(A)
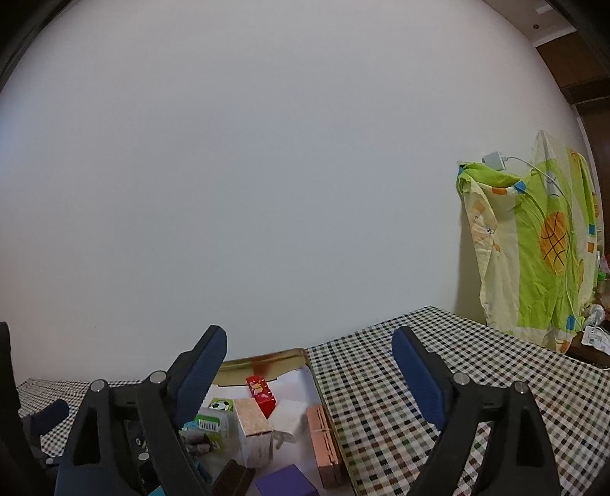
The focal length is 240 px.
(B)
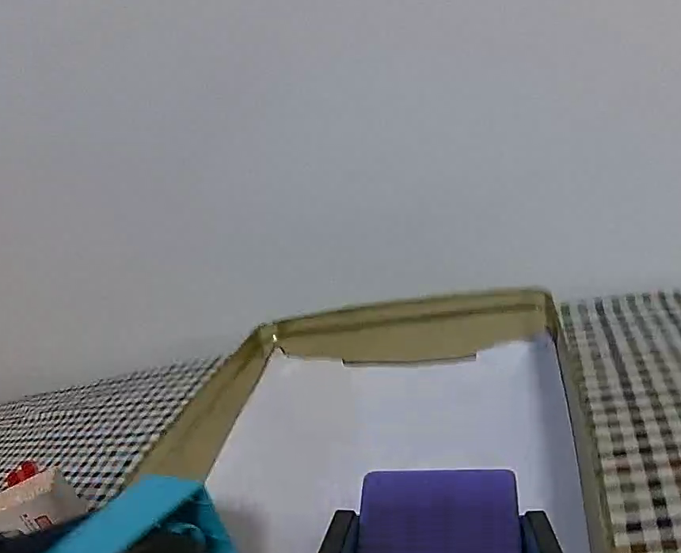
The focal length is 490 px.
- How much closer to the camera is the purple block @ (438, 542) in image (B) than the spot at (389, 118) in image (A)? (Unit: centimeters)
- 33 centimetres.
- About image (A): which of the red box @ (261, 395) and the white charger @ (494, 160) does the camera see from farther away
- The white charger.
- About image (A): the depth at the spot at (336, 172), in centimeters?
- 41 centimetres.
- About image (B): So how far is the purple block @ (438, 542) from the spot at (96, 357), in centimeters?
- 48 centimetres.
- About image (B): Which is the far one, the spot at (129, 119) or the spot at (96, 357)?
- The spot at (96, 357).
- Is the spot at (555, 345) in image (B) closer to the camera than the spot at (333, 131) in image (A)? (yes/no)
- Yes.
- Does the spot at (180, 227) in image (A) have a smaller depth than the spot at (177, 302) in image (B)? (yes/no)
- Yes.
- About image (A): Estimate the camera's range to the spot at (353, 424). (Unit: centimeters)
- 20 centimetres.
